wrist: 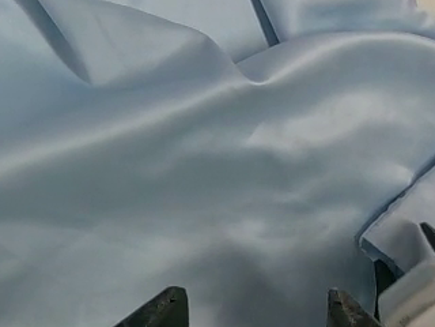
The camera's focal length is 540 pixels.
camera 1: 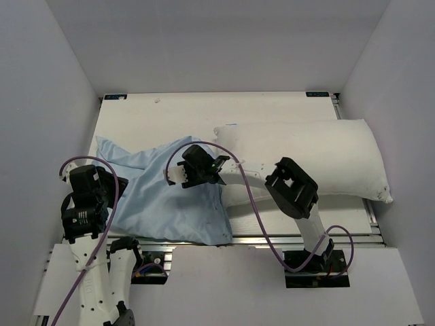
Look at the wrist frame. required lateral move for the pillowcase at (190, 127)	left
